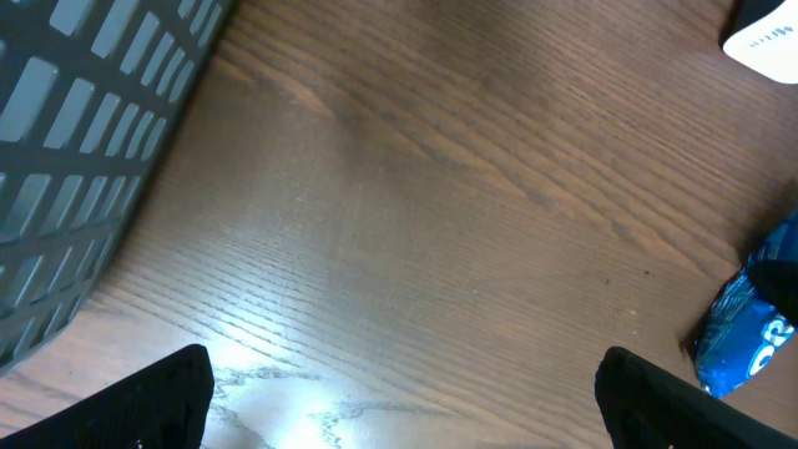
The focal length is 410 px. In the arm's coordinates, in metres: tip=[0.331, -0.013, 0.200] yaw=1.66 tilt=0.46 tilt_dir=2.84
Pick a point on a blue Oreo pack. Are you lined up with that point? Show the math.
Blue Oreo pack: pixel (746, 332)
Where the gripper would land: (346, 262)
Offset right in the image ~ 0.325 m
Offset up in the image ~ -0.057 m
Image right, in the arm's axes = (cos(yaw), sin(yaw)) = (cos(1.66), sin(1.66)) = (-0.089, 0.996)
Image up, in the arm's axes = (-sin(yaw), cos(yaw)) = (-0.996, -0.089)
Move = offset right * image right + offset up * image up = 0.325 * (-0.089, 0.996) + (-0.057) * (-0.996, -0.089) = (0.028, 0.329) m
New position = tip + move = (0.331, -0.013) + (0.028, 0.329) = (0.359, 0.316) m
Length of the move = sqrt(0.028**2 + 0.329**2) = 0.330 m
Lined up (within 0.02 m)? 0.330 >= 0.02, so no
